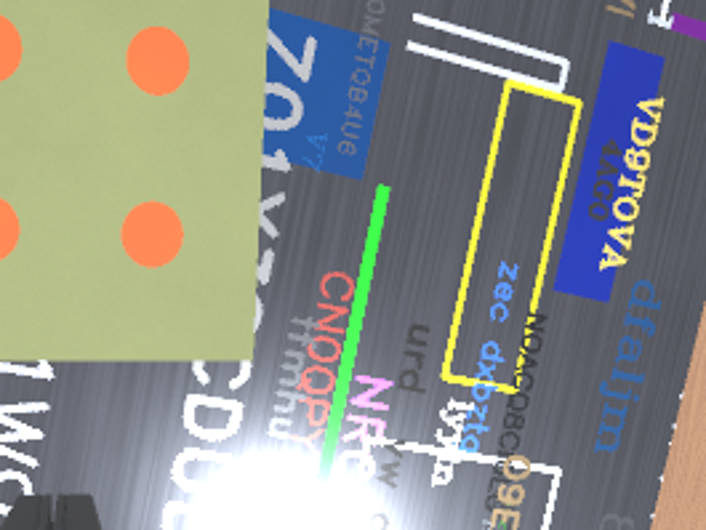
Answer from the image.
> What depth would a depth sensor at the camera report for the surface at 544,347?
10.8 in
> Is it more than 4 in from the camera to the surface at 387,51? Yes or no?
yes
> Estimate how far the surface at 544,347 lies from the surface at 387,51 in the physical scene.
3.2 in
